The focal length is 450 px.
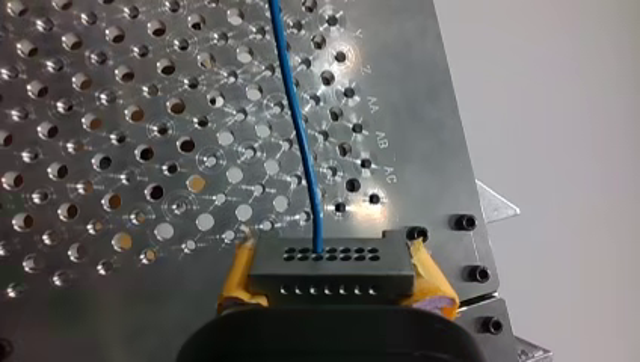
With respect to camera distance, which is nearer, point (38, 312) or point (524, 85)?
point (38, 312)

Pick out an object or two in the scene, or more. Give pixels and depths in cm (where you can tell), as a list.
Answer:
- black connector (332, 266): 11.4 cm
- perforated bench (113, 151): 22.2 cm
- blue cable (298, 128)

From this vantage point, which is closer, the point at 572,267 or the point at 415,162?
the point at 415,162

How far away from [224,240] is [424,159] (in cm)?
11.8

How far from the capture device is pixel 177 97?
0.229 m

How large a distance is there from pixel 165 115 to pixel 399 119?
0.124 meters

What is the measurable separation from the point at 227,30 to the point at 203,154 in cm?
6.5

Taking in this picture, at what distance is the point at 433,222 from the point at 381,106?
0.234ft

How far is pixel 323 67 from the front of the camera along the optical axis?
0.245 m

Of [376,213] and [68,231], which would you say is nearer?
[68,231]

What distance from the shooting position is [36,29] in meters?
0.217

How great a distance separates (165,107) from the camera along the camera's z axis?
22.8 cm

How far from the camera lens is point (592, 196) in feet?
0.998

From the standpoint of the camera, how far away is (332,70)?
246 millimetres

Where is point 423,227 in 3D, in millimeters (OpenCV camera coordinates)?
(56, 18, 251)

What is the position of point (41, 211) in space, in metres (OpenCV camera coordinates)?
(-0.132, 0.009, 0.215)

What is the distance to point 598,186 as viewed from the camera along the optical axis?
1.001ft

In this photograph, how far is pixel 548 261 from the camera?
0.972 feet
